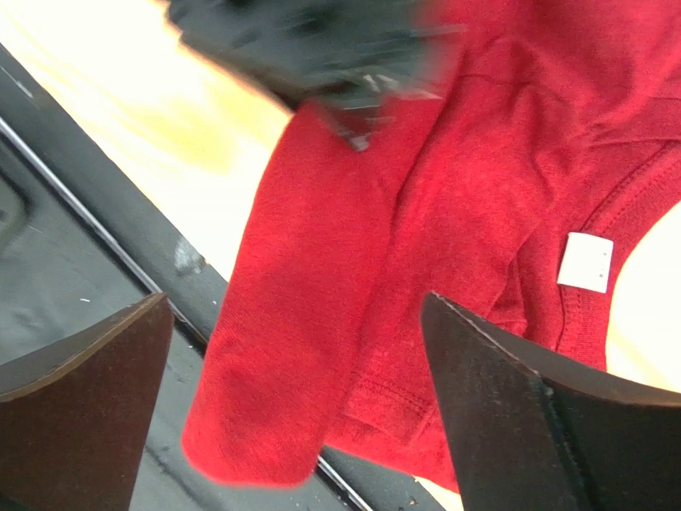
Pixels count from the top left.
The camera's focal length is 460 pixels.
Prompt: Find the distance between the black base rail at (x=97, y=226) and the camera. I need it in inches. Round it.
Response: 10 inches

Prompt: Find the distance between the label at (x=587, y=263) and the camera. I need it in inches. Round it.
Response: 9 inches

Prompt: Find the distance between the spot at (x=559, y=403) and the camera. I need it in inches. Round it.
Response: 3 inches

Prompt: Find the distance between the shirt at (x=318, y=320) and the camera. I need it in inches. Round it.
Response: 8 inches

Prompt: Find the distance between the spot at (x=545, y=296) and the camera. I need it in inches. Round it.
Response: 9 inches

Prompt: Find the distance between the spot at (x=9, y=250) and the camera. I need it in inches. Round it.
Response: 9 inches

